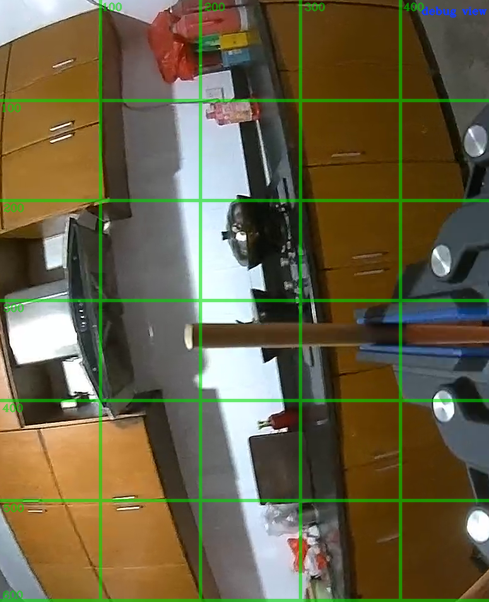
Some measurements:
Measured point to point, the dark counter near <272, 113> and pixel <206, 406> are 1.43 m apart.
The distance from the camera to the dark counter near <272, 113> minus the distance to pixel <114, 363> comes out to -0.22 m.
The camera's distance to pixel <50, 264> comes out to 1.92 m.
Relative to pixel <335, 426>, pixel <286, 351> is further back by 0.56 m.
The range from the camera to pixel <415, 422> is 1.37 m.
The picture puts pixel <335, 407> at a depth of 1.36 m.
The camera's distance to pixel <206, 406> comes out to 1.95 m.
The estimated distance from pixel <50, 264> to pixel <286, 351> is 1.34 m.
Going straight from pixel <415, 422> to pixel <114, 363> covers 1.32 m.
